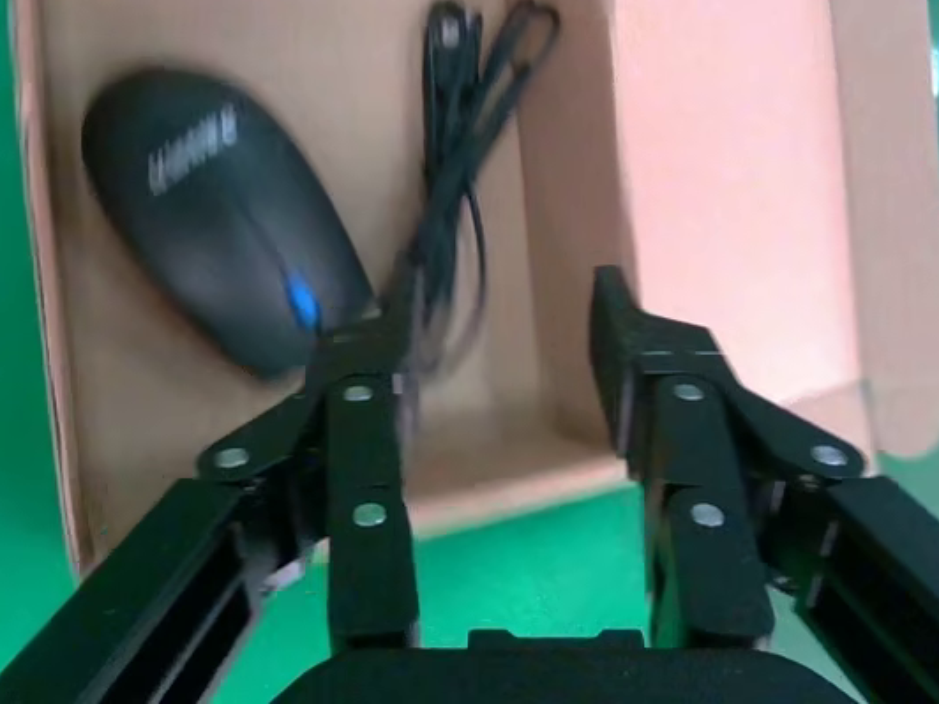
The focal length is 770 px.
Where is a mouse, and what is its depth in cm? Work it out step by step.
Pixel: (214, 200)
Opposite edges: (143, 269), (302, 155)
Size in the image = √((302 - 143)² + (269 - 155)²) = 196 px
Physical size ≈ 6.3 cm
Depth = focal length × physical size / size in the image = 770 × 6.3 / 196 = 24.8 cm
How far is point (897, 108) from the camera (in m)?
0.41
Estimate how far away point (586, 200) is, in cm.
29.7
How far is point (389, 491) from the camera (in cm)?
9.8
